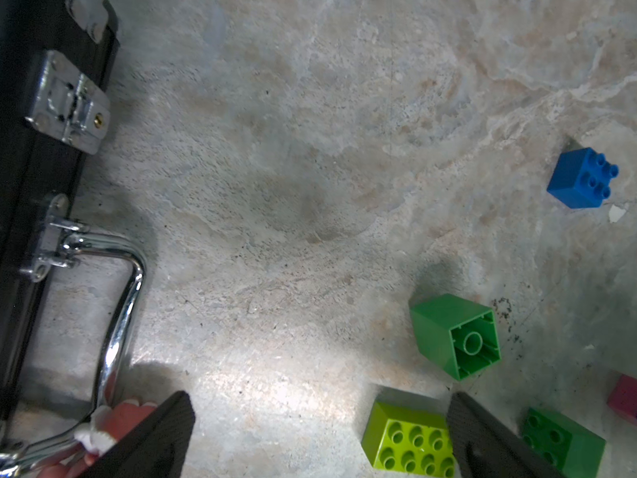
- Left of the end effector or right of it, where's the green square brick at (570, 447)?
- right
- you need to point at the blue brick at (583, 173) - up or down in your camera picture?
- up
- If the gripper moves 10 centimetres in the direction it points, is it still short of the blue brick at (583, 173), or not? Write 1 for yes and 0 for no.
- 1
- What lateral offset do the fingertips have to make up to be aligned with the blue brick at (583, 173)?
- right 19.5 centimetres
- Where does the pink brick at (631, 390) sit laterally compared with the fingertips?
- right 28.2 centimetres
- camera view, up or down, to get the fingers pointed at the green square brick at (570, 447)
- down
